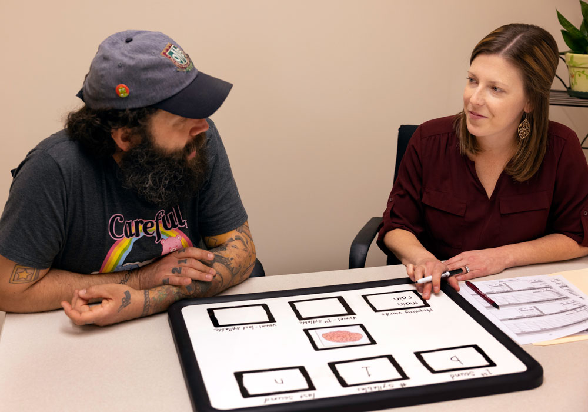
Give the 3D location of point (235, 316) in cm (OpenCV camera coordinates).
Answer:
(-14, 27, 137)

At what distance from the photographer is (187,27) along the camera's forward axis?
102 inches

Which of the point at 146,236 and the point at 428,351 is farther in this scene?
the point at 146,236

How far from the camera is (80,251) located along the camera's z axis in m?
1.49

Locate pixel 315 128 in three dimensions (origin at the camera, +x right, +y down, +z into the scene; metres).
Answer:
(0.11, -0.42, 2.95)

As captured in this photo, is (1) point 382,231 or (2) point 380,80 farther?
(2) point 380,80

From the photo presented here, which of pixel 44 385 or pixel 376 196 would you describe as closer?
pixel 44 385

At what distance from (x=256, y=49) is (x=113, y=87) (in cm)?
147

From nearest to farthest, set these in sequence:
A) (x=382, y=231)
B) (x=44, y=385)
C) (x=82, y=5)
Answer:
1. (x=44, y=385)
2. (x=382, y=231)
3. (x=82, y=5)

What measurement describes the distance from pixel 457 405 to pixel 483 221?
965 mm

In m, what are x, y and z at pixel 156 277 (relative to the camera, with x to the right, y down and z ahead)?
(-0.37, 0.19, 1.49)

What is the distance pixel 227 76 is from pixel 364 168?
3.02 feet

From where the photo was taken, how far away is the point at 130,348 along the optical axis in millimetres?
1272

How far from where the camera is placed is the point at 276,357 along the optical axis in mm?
1202

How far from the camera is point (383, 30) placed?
289 cm

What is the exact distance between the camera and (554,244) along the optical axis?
184cm

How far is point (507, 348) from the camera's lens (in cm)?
128

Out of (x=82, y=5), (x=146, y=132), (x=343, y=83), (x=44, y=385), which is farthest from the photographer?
(x=343, y=83)

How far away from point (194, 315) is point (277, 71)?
1.72 metres

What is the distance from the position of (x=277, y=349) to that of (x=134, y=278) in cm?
50

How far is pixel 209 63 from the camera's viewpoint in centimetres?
267

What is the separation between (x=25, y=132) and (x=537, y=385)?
7.71ft

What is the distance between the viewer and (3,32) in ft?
7.93
